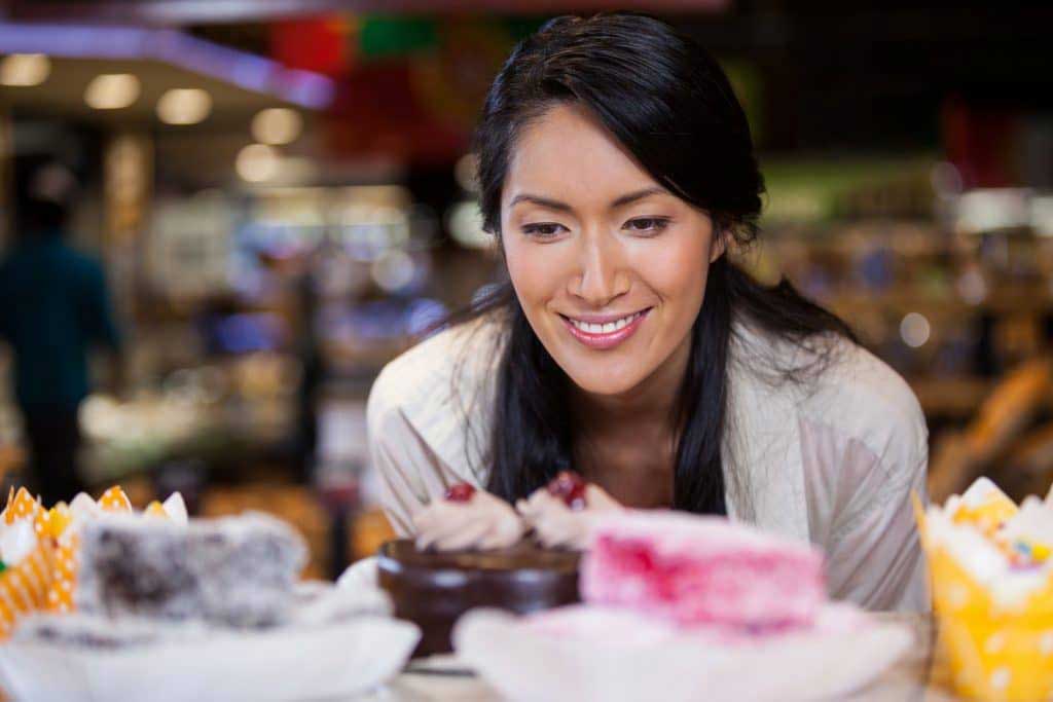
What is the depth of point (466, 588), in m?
1.271
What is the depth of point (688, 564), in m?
1.085
